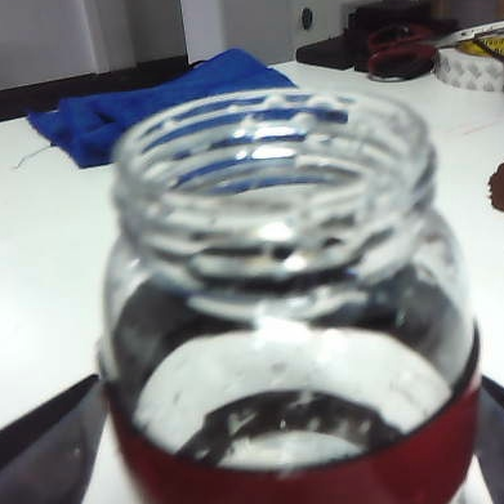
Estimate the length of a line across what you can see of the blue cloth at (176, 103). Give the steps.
Real span ≈ 20.8 cm
Opposite edges: (50, 141), (278, 73)
Span in pixels = √((278 − 50)² + (141 − 73)²) = 238 px
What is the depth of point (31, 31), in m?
3.115
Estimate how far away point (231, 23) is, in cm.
203.4
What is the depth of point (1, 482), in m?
0.075
